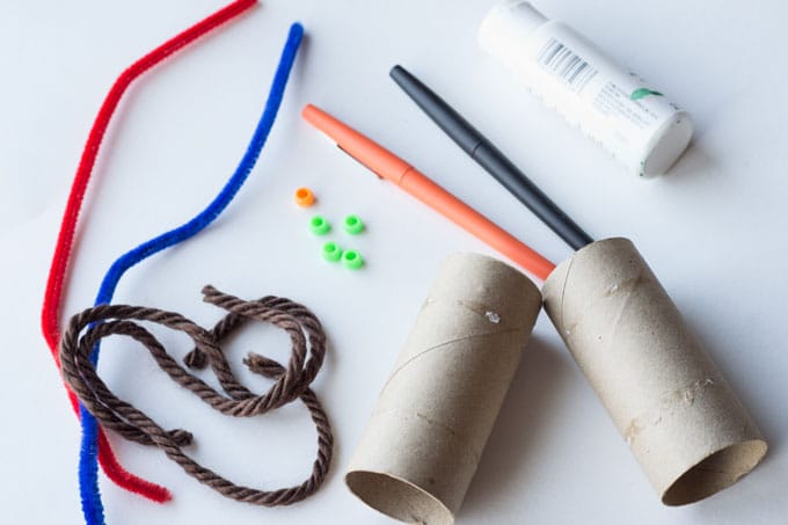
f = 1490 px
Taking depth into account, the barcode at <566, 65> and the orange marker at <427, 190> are 3.2 inches apart.
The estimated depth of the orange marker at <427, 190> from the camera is 25.1 inches.
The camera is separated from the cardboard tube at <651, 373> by 21.9 inches.
